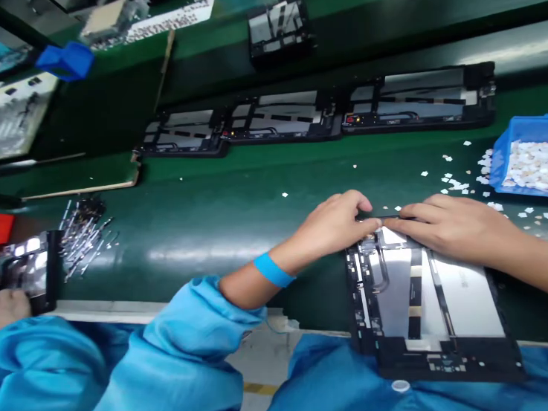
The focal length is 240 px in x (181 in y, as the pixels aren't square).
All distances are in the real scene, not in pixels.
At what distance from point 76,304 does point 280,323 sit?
1.593 ft

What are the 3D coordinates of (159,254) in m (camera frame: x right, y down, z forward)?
(-0.231, 0.135, 0.524)

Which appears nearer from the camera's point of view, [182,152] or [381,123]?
[381,123]

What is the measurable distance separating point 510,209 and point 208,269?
0.521 metres

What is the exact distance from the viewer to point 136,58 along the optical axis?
0.818m

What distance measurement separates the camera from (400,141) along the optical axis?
40.4cm

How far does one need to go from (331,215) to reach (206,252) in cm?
30.2

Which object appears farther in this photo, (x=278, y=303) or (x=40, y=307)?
(x=40, y=307)

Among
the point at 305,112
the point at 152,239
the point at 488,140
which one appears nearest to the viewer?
the point at 488,140

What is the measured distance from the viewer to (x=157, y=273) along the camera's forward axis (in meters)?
0.507

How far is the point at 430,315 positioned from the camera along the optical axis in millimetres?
249

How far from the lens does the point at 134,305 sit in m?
0.510

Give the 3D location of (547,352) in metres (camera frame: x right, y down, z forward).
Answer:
(0.419, 0.298, 0.279)

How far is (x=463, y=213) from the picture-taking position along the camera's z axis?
0.745 feet

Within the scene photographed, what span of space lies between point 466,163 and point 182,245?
1.817 ft

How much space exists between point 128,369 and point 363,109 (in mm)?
569

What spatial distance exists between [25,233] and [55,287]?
0.271m

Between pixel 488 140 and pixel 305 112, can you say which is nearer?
pixel 488 140

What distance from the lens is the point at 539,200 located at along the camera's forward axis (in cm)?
28.5

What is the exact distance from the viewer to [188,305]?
262 millimetres

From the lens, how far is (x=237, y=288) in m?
0.261

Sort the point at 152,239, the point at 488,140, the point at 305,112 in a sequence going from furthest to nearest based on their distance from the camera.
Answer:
the point at 152,239, the point at 305,112, the point at 488,140

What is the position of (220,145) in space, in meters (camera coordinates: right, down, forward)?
(-0.109, -0.170, 0.551)
